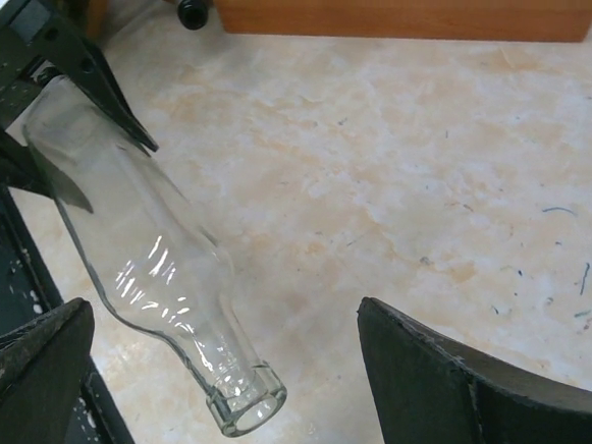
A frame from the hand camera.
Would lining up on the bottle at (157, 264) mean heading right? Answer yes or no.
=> No
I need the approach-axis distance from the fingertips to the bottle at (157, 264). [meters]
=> 0.042 meters
